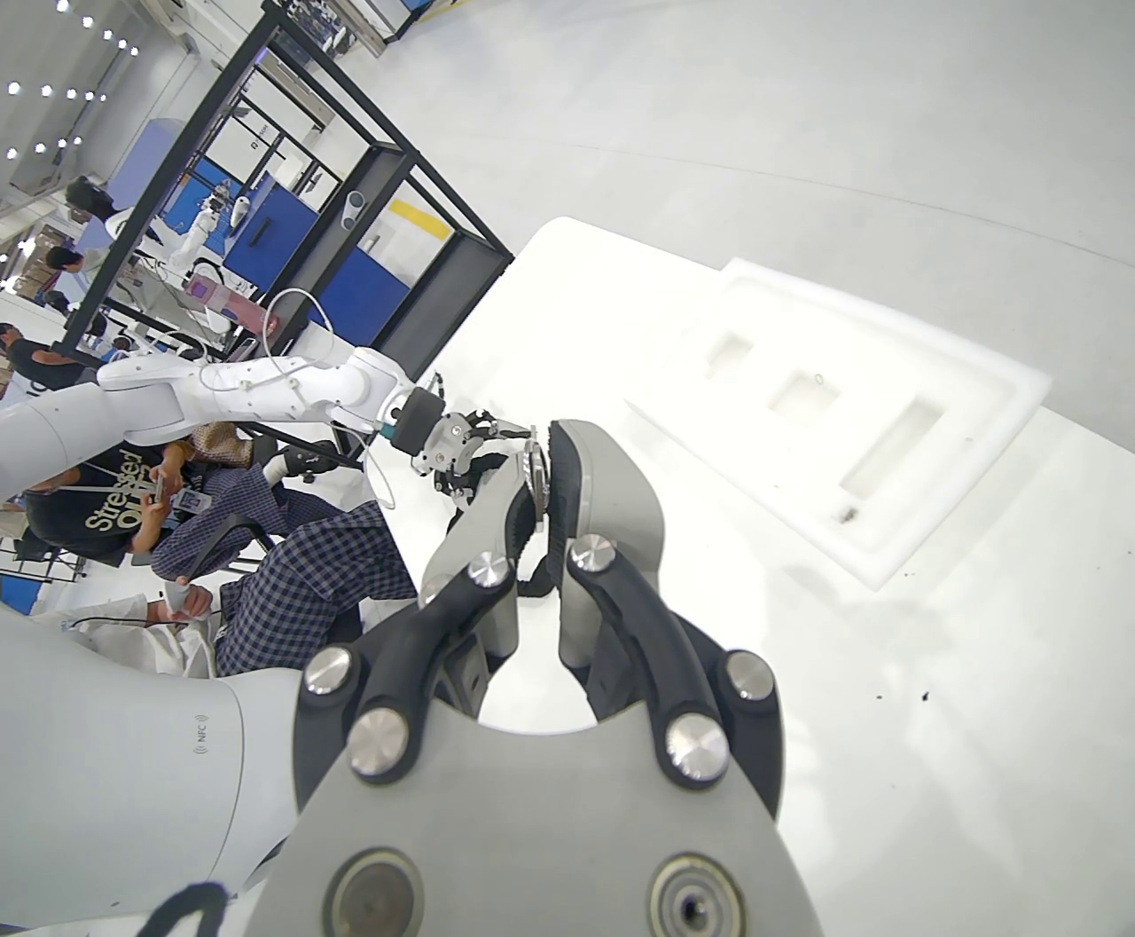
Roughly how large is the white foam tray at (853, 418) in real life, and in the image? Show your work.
Real size ~ 29.9 cm
Opposite edges: (712, 296), (968, 489)
Apparent size = sqrt((968 - 712)**2 + (489 - 296)**2) = 321 px
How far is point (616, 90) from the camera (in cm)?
194.8
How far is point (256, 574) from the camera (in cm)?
82.7
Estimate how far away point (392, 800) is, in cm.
5.2
